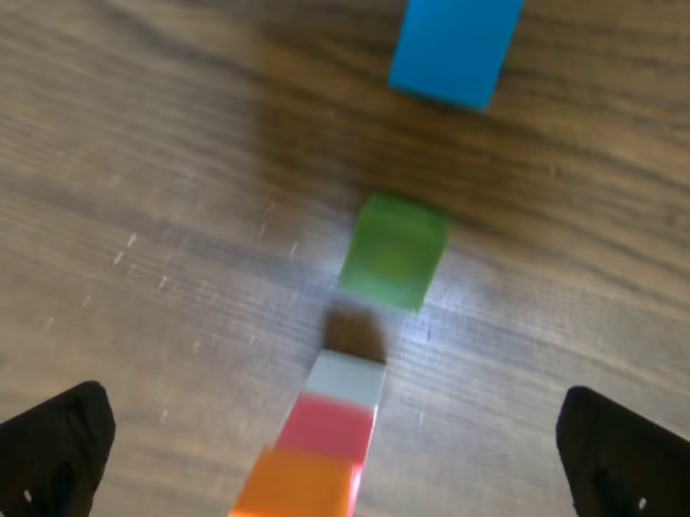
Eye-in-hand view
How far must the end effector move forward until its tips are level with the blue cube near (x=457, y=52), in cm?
Approx. 5.3 cm.
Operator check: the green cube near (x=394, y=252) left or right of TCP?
Right.
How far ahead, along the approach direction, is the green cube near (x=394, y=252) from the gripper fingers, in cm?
I'd say 4.7 cm.
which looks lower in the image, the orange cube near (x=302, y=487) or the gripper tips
The orange cube near (x=302, y=487) is lower in the image.
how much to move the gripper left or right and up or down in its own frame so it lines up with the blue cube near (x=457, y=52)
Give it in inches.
The gripper should go 1.2 in right and 2.6 in up.
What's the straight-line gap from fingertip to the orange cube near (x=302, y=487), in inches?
I estimate 1.3 in.
